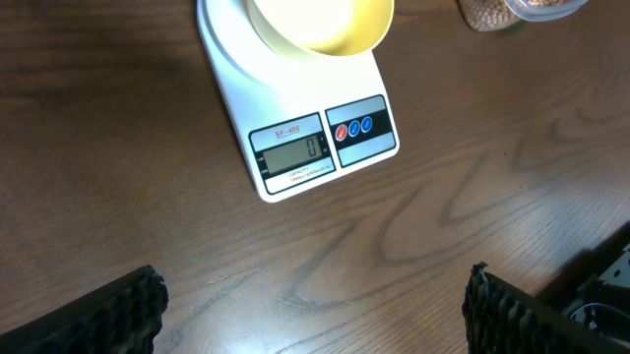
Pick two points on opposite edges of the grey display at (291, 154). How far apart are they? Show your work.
Actual size ≈ 5.0 cm
Edge pixels: (266, 163), (319, 145)
Size in pixels = sqrt((319 - 266)^2 + (163 - 145)^2) = 56 px
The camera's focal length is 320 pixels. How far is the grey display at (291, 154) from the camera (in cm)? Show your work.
Depth = focal length * actual size / size in pixels = 320 * 5.0 / 56 = 28.6 cm
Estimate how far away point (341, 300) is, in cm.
29.9
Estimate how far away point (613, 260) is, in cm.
43.2
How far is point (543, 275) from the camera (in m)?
0.41
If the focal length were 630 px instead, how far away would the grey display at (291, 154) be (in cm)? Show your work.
Depth = focal length * actual size / size in pixels = 630 * 5.0 / 56 = 56.2 cm
